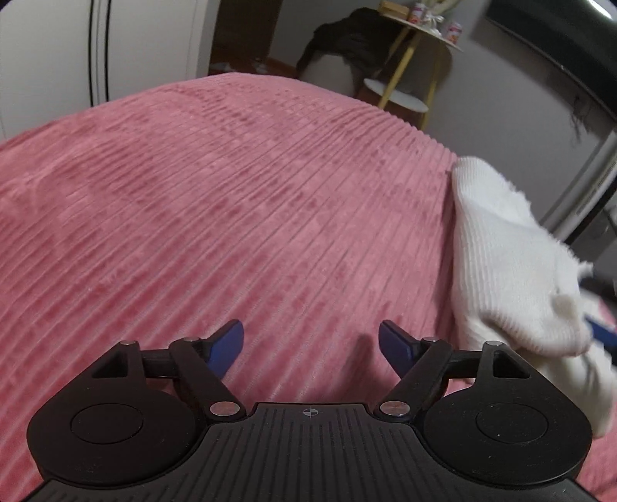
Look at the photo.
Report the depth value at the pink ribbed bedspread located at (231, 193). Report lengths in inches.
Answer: about 8.2 inches
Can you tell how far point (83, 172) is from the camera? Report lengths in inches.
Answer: about 7.1 inches
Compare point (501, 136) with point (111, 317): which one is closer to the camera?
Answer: point (111, 317)
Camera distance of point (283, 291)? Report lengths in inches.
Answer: about 6.8 inches
